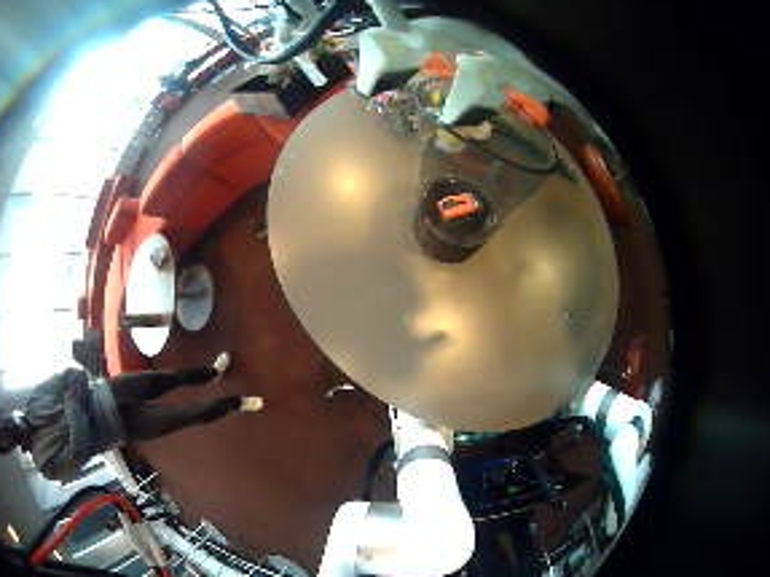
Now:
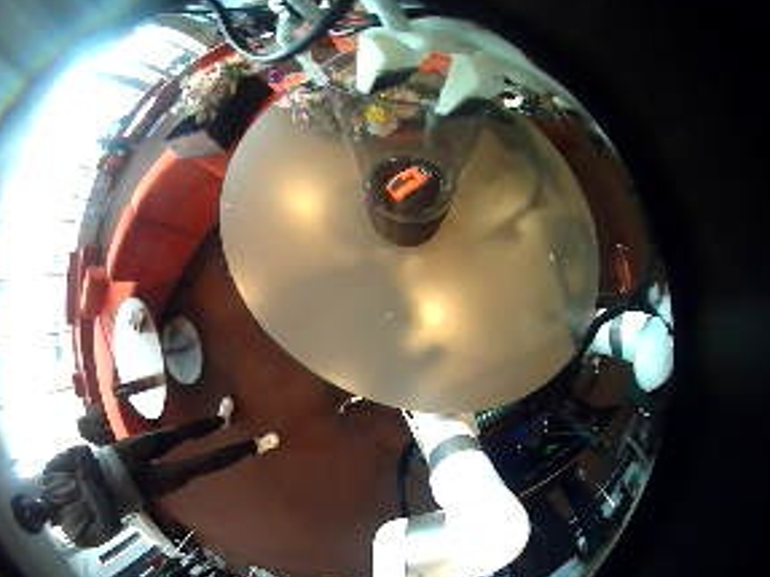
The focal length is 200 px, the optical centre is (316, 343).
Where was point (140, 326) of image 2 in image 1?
[161, 263]
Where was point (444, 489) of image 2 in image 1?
[407, 488]
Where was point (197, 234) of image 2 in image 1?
[237, 190]
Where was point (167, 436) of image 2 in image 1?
[162, 379]
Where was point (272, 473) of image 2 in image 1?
[249, 433]
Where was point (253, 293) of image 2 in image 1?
[284, 258]
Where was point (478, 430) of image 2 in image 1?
[453, 447]
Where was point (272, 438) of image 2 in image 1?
[257, 401]
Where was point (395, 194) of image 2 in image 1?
[444, 212]
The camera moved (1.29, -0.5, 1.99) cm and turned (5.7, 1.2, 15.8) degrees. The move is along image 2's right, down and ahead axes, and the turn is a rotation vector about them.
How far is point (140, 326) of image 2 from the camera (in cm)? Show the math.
Match in image 1: (161, 263)
Lens distortion: too large to triangulate
Depth ≈ 105.9 cm
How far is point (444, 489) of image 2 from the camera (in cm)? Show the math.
Match in image 1: (407, 488)
Lens distortion: too large to triangulate
Depth ≈ 18.4 cm
